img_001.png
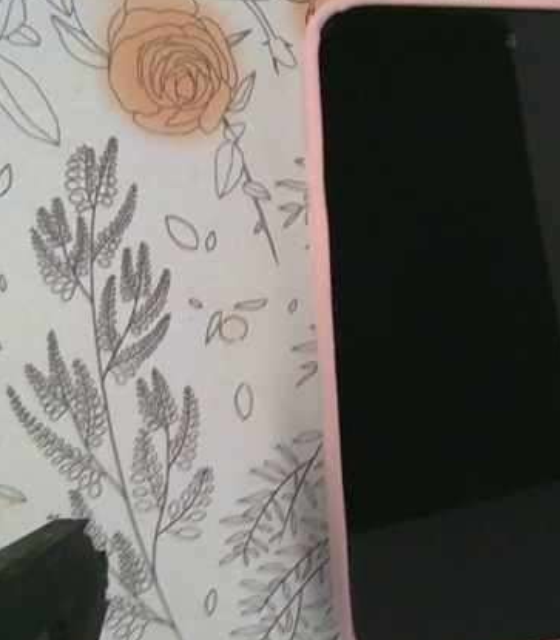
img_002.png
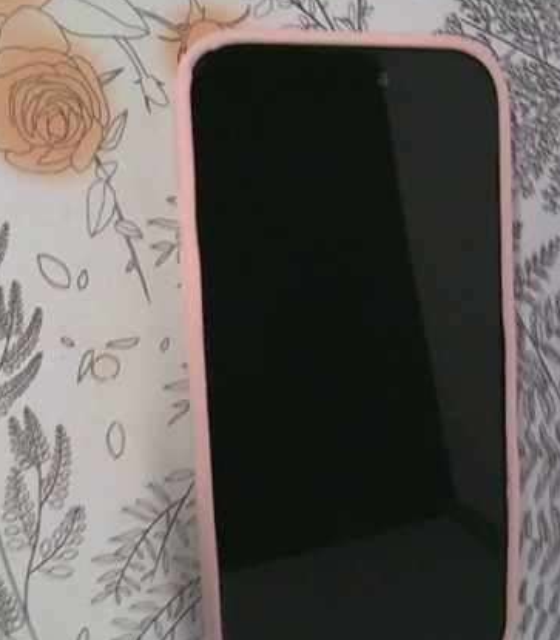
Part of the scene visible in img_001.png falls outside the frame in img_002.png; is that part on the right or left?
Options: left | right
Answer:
left
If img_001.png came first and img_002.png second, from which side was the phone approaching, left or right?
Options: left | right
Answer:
right
